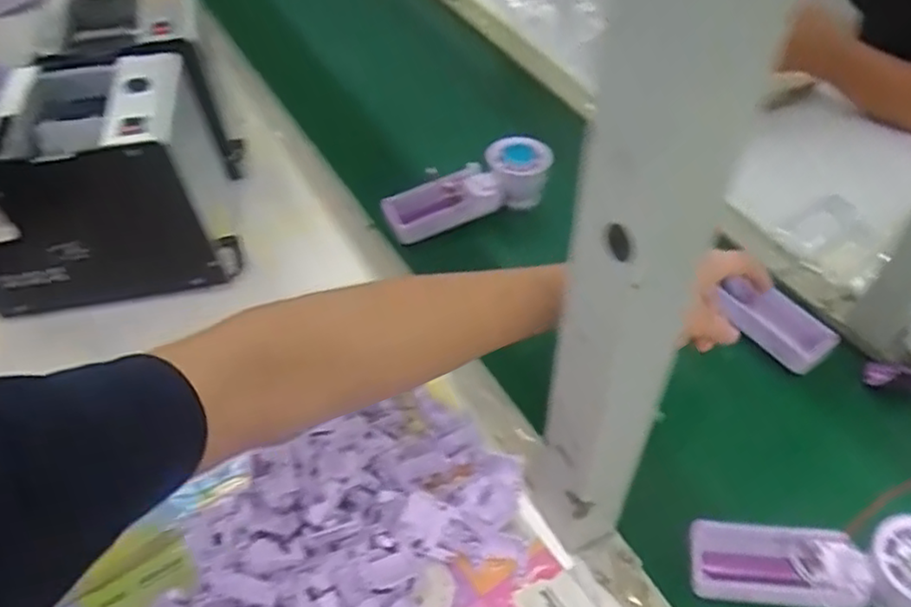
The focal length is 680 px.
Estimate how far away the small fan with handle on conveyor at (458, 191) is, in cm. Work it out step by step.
Endpoints: (381, 213), (554, 160)
Physical size ≈ 18.1 cm
Apparent size = √((554 - 381)² + (213 - 160)²) = 181 px
Depth = focal length · physical size / apparent size = 680 · 18.1 / 181 = 68.0 cm
